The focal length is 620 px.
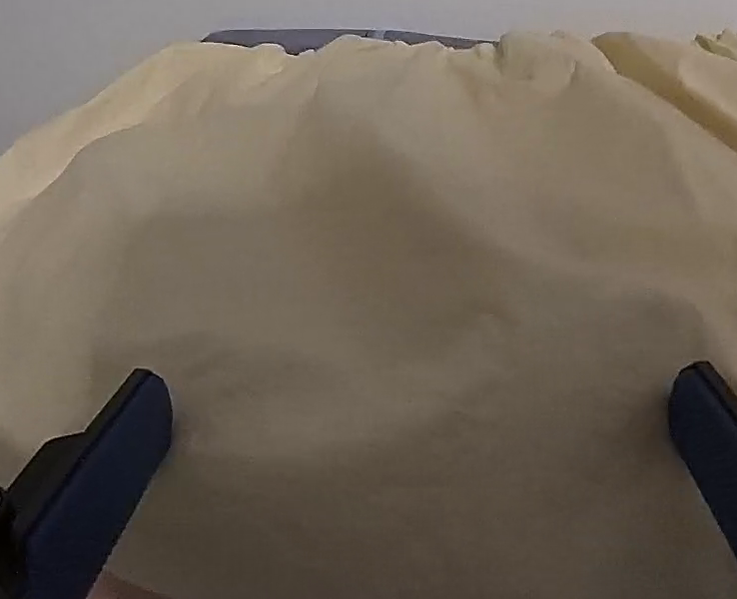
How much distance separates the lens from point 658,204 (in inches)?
5.36

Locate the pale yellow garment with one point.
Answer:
(414,312)

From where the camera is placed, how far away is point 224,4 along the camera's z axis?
0.328 meters

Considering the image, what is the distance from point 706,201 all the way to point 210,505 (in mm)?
131

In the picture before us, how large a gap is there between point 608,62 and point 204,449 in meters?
0.183

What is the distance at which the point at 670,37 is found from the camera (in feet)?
0.878

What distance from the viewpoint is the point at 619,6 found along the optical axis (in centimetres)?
26.6

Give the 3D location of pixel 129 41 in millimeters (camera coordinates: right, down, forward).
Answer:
(-165, -167, 365)

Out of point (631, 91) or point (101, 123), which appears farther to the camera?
point (101, 123)

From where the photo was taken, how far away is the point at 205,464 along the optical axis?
119 mm

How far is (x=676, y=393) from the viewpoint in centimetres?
10.4

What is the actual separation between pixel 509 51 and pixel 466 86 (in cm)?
3.3

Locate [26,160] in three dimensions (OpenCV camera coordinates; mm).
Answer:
(-159, -57, 247)

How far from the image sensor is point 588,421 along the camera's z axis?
11.0cm

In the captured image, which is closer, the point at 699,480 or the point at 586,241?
the point at 699,480

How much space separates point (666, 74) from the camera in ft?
0.566

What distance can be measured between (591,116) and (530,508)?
0.383ft

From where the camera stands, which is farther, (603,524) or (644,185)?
(644,185)
